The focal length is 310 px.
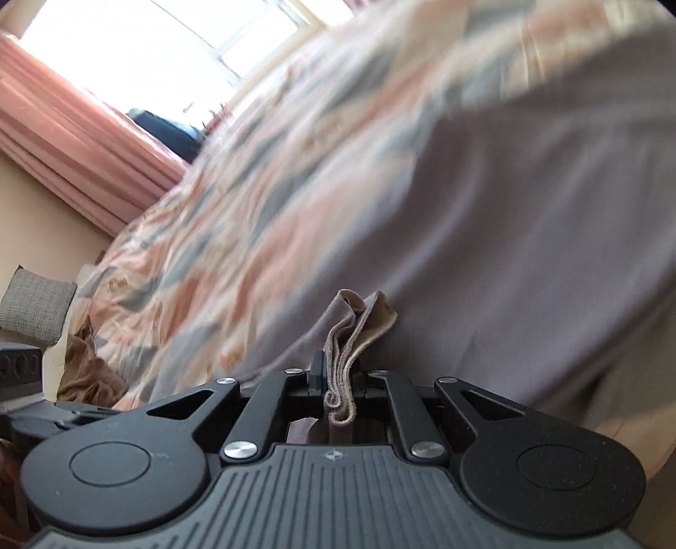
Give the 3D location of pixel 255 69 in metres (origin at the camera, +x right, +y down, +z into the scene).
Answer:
(-0.680, -1.840, 2.156)

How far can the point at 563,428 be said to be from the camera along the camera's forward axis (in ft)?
0.179

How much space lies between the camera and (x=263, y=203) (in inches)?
19.78

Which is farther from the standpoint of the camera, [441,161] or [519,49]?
[519,49]

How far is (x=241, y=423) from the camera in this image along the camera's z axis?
6.7 cm

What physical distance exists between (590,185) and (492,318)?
106 mm

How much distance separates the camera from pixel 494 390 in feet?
0.429

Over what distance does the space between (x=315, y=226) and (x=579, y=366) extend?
261 mm

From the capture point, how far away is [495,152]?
0.194m

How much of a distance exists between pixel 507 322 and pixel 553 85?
0.687 feet

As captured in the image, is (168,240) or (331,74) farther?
(168,240)

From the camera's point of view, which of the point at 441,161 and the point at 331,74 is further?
the point at 331,74

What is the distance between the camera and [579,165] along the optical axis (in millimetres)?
145

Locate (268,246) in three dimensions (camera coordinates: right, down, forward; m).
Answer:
(-0.082, -0.048, 0.377)

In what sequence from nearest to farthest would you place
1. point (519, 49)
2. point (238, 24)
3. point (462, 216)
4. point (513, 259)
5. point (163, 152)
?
point (513, 259) < point (462, 216) < point (519, 49) < point (163, 152) < point (238, 24)

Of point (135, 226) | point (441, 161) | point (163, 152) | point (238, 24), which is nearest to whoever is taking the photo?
point (441, 161)

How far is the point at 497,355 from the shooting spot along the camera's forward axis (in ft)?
0.460

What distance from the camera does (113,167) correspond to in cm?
151.5

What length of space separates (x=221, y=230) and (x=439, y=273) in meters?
0.498

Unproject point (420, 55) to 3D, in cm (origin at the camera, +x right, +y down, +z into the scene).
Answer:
(14.0, -38.0, 40.6)

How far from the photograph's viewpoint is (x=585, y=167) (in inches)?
5.58

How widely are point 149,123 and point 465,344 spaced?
7.787ft
